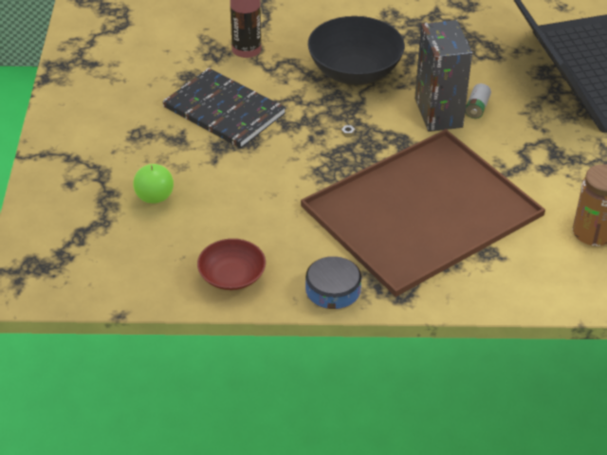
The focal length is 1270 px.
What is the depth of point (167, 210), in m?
2.064
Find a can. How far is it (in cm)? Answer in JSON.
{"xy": [333, 282], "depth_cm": 190.4}
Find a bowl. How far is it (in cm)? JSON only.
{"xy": [356, 49], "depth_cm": 236.3}
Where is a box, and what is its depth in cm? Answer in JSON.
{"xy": [443, 75], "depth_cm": 212.7}
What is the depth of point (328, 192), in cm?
209.3
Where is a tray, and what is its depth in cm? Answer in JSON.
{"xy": [421, 210], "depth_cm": 206.3}
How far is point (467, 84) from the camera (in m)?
2.151
